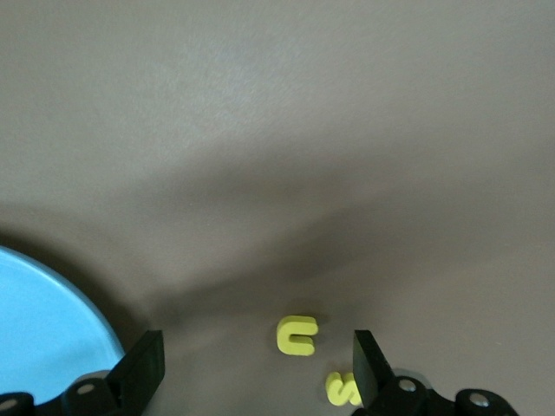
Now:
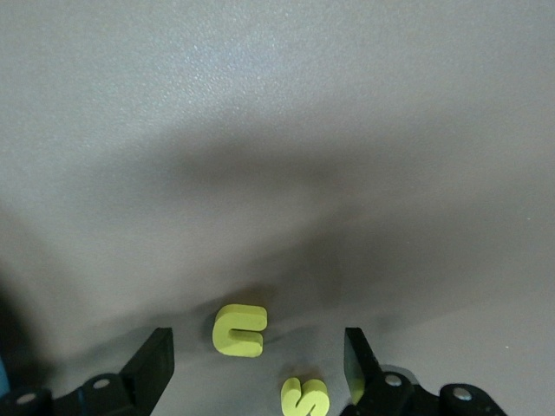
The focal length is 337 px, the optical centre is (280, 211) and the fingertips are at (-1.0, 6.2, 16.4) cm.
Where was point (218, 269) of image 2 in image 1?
[274, 286]
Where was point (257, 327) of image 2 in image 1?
[310, 332]
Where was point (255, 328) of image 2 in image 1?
[309, 333]
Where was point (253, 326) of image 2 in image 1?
[307, 331]
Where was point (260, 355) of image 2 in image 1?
[313, 354]
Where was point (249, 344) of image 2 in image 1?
[304, 345]
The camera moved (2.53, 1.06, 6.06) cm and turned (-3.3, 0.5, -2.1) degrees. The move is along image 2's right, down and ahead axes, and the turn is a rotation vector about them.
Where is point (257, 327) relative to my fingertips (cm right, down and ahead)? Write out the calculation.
In image 1: (310, 332)
Lens distortion: small
With the camera's turn undone = (310, 332) rotated by (3.3, -0.5, 2.1) degrees = (302, 311)
Parallax in x = 302 − 257 = 45 px
Pixels from centre = 302 − 280 = 22 px
Depth = (focal length × move right − pixels from centre × move ahead) ÷ parallax = (337 × 2.53 − 22 × 6.06) ÷ 45 = (852.61 − 133.32) ÷ 45 = 719.29 ÷ 45 = 16.0 cm
Right of the camera = (x − centre x) × depth ÷ focal length = (257 − 280) × 16.0 ÷ 337 = -1.1 cm
Down from the camera = (y − centre y) × depth ÷ focal length = (327 − 211) × 16.0 ÷ 337 = 5.5 cm
From the fingertips = (right, down, depth) − fingertips = (-1.1, 5.5, 16.0) − (-1.0, 6.2, 16.4) = (-0.1, -0.7, -0.4) cm
Is that point where the fingertips would close? yes
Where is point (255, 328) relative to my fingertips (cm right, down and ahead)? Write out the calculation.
In image 1: (309, 333)
Lens distortion: small
With the camera's turn undone = (309, 333) rotated by (3.3, -0.5, 2.1) degrees = (301, 312)
Parallax in x = 301 − 255 = 46 px
Pixels from centre = 301 − 280 = 21 px
Depth = (focal length × move right − pixels from centre × move ahead) ÷ parallax = (337 × 2.53 − 21 × 6.06) ÷ 46 = (852.61 − 127.26) ÷ 46 = 725.35 ÷ 46 = 15.8 cm
Right of the camera = (x − centre x) × depth ÷ focal length = (255 − 280) × 15.8 ÷ 337 = -1.2 cm
Down from the camera = (y − centre y) × depth ÷ focal length = (328 − 211) × 15.8 ÷ 337 = 5.5 cm
From the fingertips = (right, down, depth) − fingertips = (-1.2, 5.5, 15.8) − (-1.0, 6.2, 16.4) = (-0.2, -0.7, -0.6) cm
Is that point where the fingertips would close? yes
